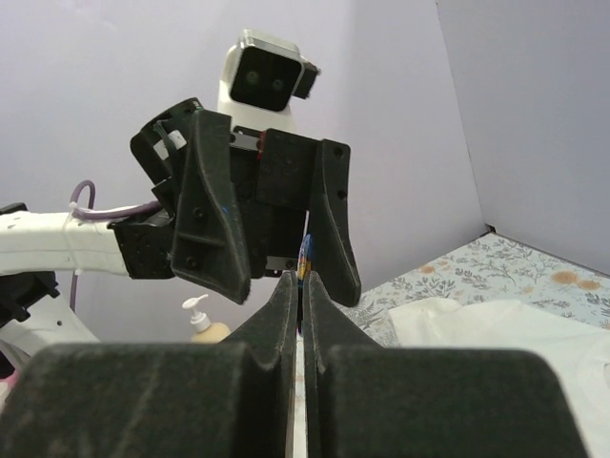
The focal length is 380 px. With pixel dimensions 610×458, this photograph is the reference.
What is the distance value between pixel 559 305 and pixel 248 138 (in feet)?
1.961

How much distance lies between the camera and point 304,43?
72.7 centimetres

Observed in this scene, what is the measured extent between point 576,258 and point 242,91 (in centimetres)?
72.1

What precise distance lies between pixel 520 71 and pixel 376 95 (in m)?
0.268

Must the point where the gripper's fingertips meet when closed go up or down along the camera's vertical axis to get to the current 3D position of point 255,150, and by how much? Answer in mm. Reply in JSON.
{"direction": "up", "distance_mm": 74}

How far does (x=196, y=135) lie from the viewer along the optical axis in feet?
0.707

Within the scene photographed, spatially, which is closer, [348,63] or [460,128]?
[348,63]

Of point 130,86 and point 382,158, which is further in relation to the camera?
point 382,158

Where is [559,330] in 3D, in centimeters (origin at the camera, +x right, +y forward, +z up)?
(38.0, 55.2, -14.5)

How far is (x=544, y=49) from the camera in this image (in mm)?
593

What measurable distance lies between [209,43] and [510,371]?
771mm

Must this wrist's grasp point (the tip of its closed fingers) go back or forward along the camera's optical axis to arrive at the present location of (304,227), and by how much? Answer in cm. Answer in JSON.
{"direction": "forward", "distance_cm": 11.9}

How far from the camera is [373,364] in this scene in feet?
0.109

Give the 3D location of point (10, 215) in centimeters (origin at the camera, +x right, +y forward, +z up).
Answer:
(-32.5, 40.8, 2.0)

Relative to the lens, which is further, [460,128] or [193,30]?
[460,128]

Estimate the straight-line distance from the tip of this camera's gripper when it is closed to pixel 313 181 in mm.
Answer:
116

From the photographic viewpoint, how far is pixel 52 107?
0.650 metres

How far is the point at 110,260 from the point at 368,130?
606 mm

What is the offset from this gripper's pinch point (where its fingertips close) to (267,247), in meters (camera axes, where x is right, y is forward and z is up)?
(-0.024, 0.105, 0.009)

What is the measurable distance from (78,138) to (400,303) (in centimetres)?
68.5

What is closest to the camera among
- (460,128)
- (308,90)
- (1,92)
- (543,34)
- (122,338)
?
(308,90)

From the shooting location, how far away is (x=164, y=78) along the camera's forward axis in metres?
0.680

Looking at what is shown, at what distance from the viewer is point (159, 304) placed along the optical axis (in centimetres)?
80.3

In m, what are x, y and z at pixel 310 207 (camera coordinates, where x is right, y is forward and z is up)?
(0.003, 0.249, 0.017)

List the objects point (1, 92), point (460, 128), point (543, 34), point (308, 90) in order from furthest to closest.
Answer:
1. point (460, 128)
2. point (1, 92)
3. point (543, 34)
4. point (308, 90)

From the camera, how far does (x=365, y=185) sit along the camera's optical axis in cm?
83.7

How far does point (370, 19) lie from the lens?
0.746 m
